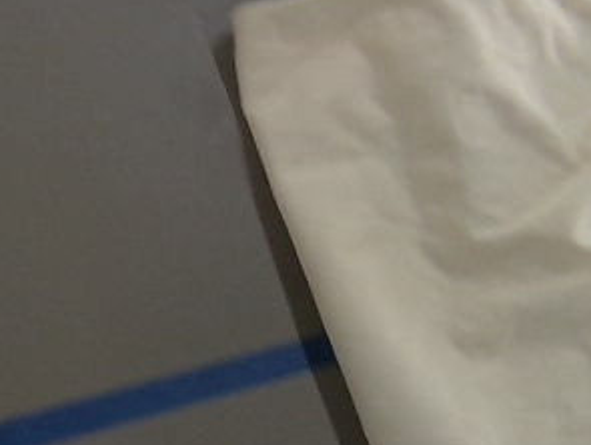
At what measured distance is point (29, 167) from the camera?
0.892ft

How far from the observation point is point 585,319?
320mm

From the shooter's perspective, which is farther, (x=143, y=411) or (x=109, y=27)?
(x=109, y=27)

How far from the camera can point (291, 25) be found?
0.318 meters

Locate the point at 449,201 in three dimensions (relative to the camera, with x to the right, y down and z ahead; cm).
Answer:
(5.1, -0.7, 31.8)

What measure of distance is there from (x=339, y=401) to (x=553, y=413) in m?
0.069

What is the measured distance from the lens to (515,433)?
0.294m

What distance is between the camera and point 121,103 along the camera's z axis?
0.290 m

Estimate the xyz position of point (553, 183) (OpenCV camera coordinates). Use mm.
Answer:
(89, -14, 337)

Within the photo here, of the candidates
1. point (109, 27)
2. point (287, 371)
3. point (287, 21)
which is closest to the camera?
point (287, 371)

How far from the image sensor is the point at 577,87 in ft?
1.170

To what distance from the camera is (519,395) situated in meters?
0.300

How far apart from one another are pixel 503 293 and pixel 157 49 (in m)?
0.137

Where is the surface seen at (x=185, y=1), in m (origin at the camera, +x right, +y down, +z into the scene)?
(-0.037, -0.075, 0.312)

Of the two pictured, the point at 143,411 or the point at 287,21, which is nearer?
the point at 143,411

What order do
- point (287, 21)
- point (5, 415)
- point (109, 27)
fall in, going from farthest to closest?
point (287, 21)
point (109, 27)
point (5, 415)

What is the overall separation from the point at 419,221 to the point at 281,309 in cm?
5.8

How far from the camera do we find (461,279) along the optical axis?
30.7 cm

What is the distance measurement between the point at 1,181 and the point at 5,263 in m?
0.025

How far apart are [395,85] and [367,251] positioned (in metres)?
0.063

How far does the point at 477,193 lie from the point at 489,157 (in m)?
0.016

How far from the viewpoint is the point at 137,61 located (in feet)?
0.976

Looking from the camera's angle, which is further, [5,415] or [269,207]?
[269,207]
